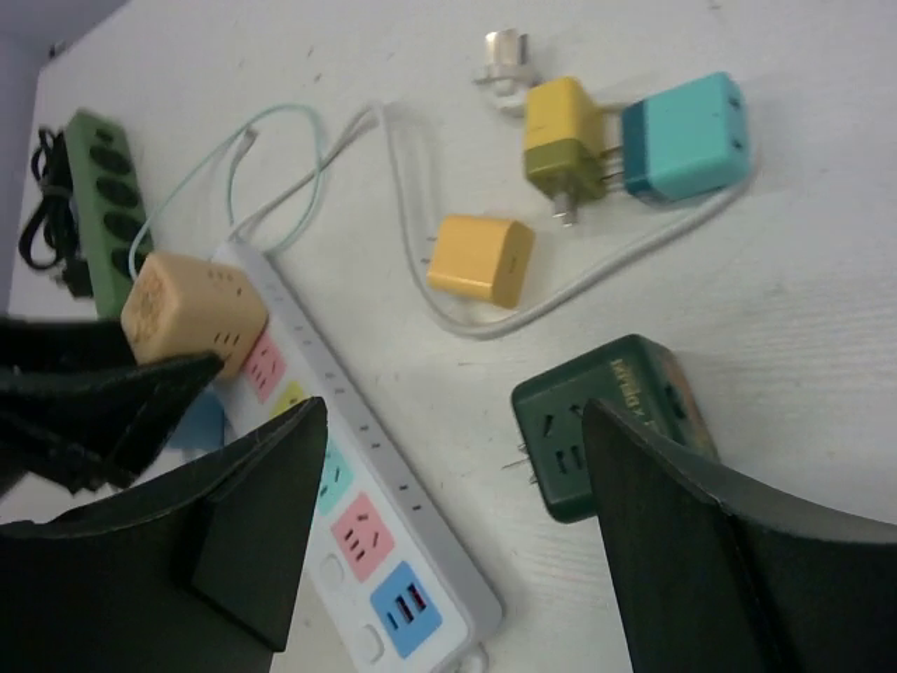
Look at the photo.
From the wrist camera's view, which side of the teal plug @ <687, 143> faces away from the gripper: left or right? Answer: Right
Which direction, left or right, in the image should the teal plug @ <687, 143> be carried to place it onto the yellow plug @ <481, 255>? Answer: Left
